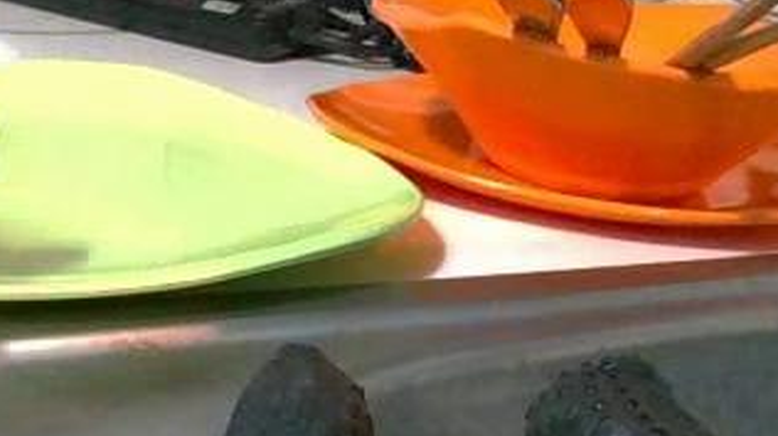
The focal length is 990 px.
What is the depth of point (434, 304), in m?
0.262
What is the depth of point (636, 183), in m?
0.348
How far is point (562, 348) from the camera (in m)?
0.264
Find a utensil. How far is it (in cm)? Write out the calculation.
Position in the image: (597, 1)
Opposite edges: (569, 17), (631, 17)
Size in the image = 631 - 569 = 62 px
Real size ~ 1.9 cm
Distance from the camera = focal length * real size / size in the image = 990 * 1.9 / 62 = 30.3 cm
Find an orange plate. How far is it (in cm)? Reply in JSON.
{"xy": [400, 119], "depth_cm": 41.5}
